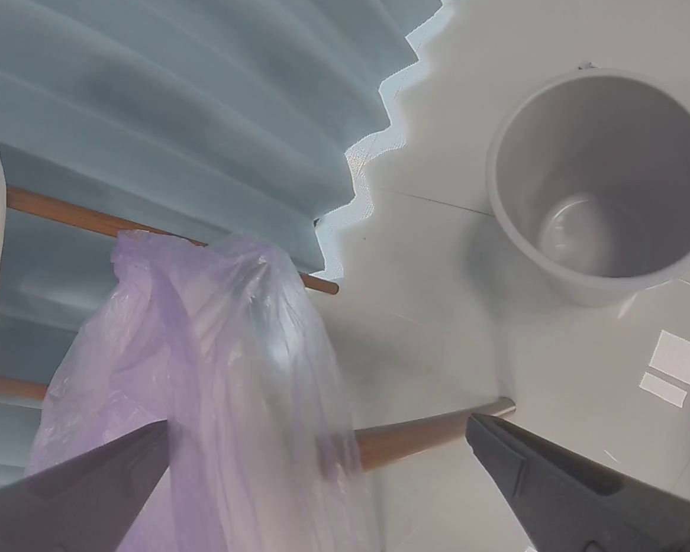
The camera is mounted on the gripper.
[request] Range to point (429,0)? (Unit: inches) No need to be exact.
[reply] I'd say 26 inches.
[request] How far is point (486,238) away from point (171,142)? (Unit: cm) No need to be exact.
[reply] Around 60 centimeters, point to point.
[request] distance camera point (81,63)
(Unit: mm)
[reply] Around 307 millimeters.
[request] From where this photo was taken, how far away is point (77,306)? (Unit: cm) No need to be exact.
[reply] About 41 centimeters from the camera.
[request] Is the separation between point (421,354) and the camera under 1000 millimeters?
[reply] Yes.
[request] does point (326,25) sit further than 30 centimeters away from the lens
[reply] Yes.
